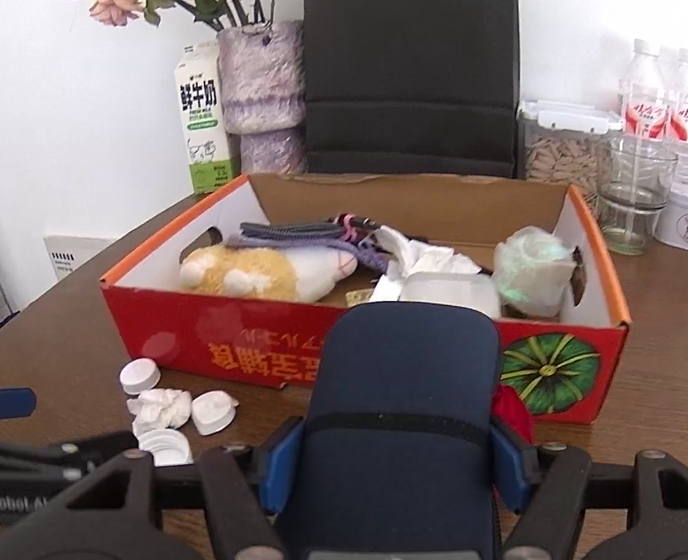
<question>how far away is the surface at (x=354, y=187) from the camera in this shot</question>
<answer>It's about 0.438 metres away.</answer>
<question>how far away is the surface at (x=655, y=306) from the camera in this shot</question>
<answer>It's about 0.317 metres away.</answer>
<question>how far away is the surface at (x=612, y=471) from the camera in this shot</question>
<answer>It's about 0.077 metres away.</answer>
<question>how far away is the surface at (x=29, y=419) from the camera in this shot</question>
<answer>It's about 0.274 metres away.</answer>
<question>how far away is the surface at (x=328, y=478) from the camera in this shot</question>
<answer>It's about 0.108 metres away.</answer>
<question>how far away is the surface at (x=658, y=400) from the camera in this shot</question>
<answer>It's about 0.229 metres away.</answer>
